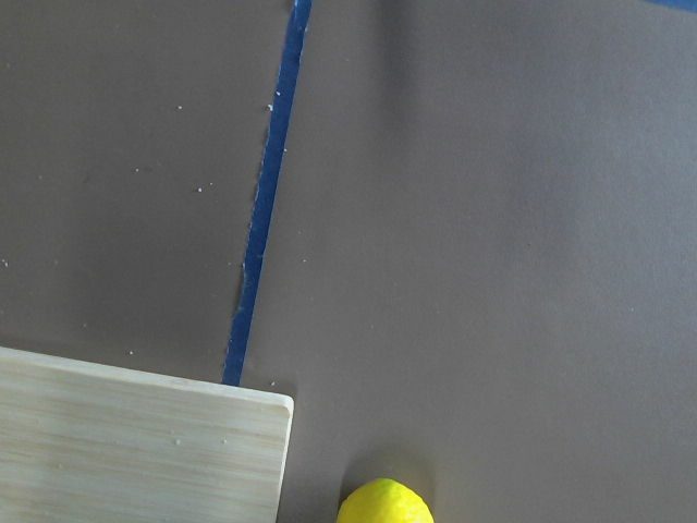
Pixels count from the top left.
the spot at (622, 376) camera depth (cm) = 27.5
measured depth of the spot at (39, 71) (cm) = 26.0
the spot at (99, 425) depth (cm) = 26.2
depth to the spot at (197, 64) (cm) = 25.9
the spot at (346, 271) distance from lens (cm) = 26.9
